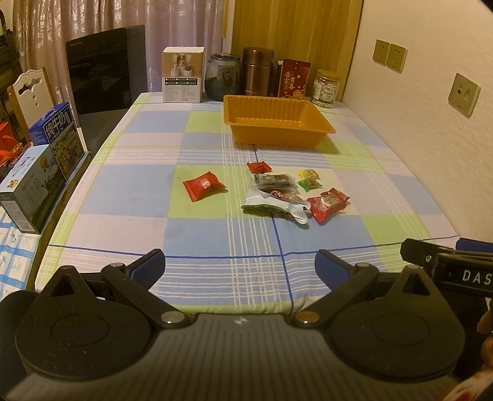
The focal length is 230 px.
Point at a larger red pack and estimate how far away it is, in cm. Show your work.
Location: (328, 202)
Edges: (322, 192), (335, 213)
Size in pixels = √((335 - 322)² + (213 - 192)²) = 25 px
Actual size ≈ 4.3 cm
Distance from the camera = focal length × actual size / size in pixels = 230 × 4.3 / 25 = 39.6 cm
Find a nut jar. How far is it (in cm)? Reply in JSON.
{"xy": [325, 89], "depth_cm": 76.0}
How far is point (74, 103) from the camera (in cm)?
82.0
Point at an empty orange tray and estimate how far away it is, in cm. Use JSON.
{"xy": [277, 133], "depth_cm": 51.7}
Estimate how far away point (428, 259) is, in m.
0.12
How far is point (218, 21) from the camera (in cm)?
122.0
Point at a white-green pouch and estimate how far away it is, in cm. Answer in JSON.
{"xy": [274, 206], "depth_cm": 36.7}
